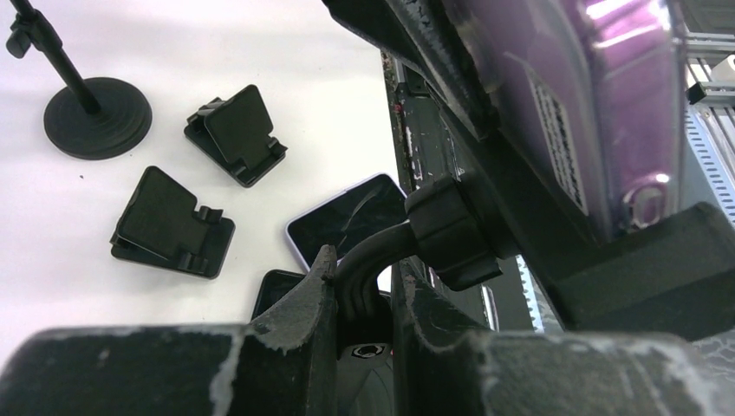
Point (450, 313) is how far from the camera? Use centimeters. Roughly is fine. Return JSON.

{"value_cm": 8}

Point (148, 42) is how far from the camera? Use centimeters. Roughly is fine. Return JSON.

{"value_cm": 51}

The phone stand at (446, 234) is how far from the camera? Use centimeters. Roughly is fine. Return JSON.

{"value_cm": 10}

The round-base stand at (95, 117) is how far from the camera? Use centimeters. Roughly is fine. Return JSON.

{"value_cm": 44}

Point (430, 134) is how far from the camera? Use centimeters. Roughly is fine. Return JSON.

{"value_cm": 52}

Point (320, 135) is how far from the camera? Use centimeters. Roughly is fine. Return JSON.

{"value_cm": 50}

